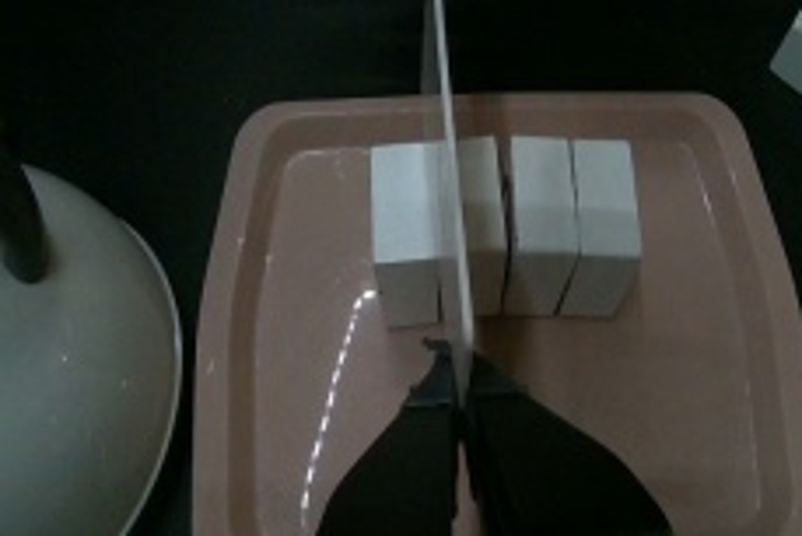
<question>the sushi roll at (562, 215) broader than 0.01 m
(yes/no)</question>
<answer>yes</answer>
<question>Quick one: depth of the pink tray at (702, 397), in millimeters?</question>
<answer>Looks like 200 mm.</answer>
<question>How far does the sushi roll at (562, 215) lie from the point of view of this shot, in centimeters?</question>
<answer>The sushi roll at (562, 215) sits about 17.7 cm away.</answer>
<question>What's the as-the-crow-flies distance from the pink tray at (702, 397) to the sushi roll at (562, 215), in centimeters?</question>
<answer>The distance is about 7.6 cm.</answer>
